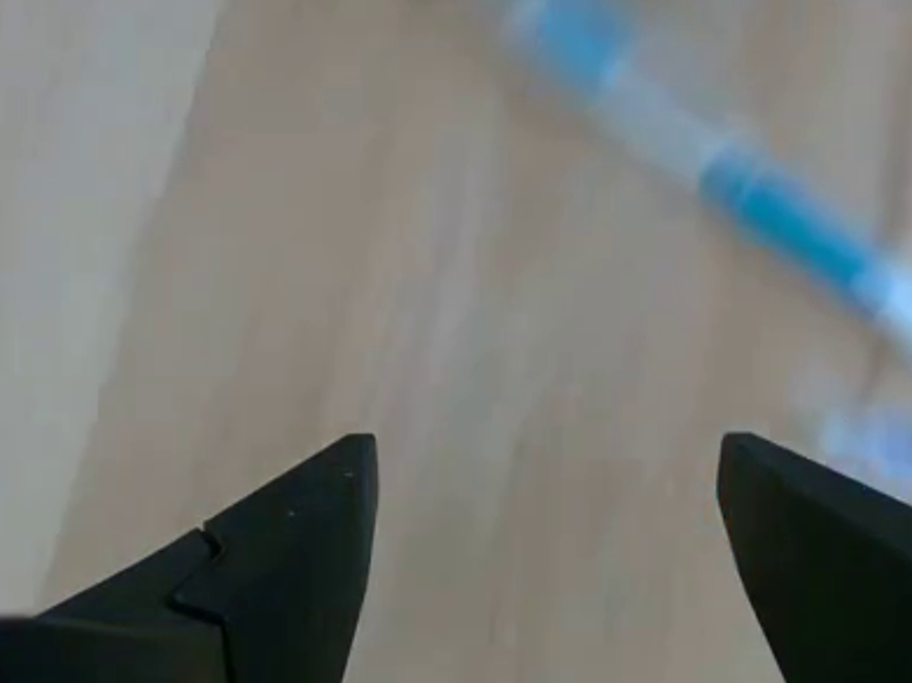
Q: Need the vertical delta between the gripper's pointing axis and the blue-and-white toothbrush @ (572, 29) in end-effector coordinates. Use centimetres. Round it. Use signs: + is down.
A: -6
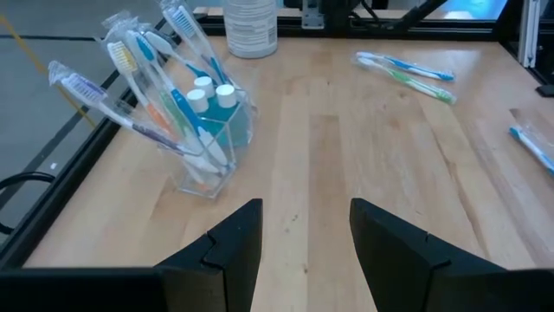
Q: Need the vertical delta between the gripper's pointing axis and the white cap @ (226, 89) in end-effector coordinates. Use centimetres. Round it. Count down as positive.
A: -2
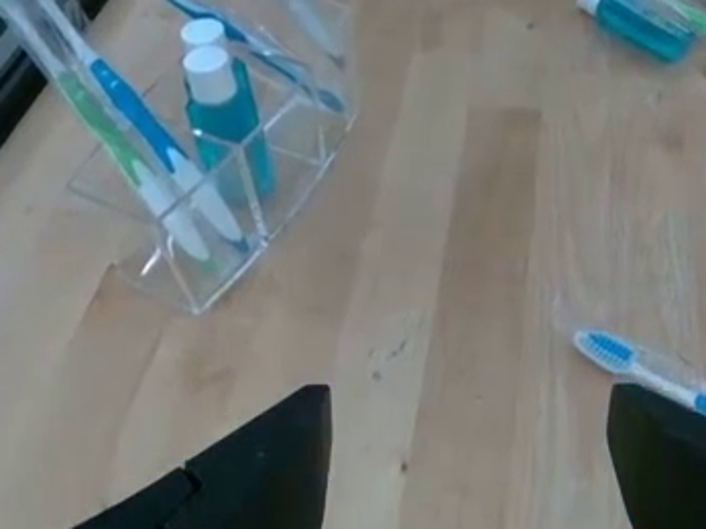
Q: Need the vertical delta between the gripper's pointing axis and the small blue bottle @ (222, 100) in end-effector coordinates. Use centimetres. Round it. Count down as positive.
A: -3
